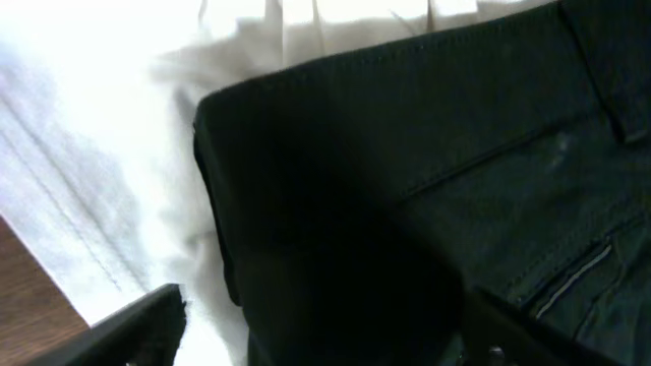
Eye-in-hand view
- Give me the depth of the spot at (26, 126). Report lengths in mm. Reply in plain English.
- Seen from the camera, the spot at (26, 126) lies at a depth of 99 mm.
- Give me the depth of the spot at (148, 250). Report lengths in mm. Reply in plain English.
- Seen from the camera, the spot at (148, 250) lies at a depth of 99 mm.
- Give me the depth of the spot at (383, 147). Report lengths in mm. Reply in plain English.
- Seen from the camera, the spot at (383, 147) lies at a depth of 119 mm.
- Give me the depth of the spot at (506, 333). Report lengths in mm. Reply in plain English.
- Seen from the camera, the spot at (506, 333) lies at a depth of 73 mm.
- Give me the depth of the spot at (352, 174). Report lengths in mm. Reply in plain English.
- Seen from the camera, the spot at (352, 174) lies at a depth of 112 mm.
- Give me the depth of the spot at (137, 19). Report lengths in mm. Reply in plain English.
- Seen from the camera, the spot at (137, 19) lies at a depth of 99 mm.
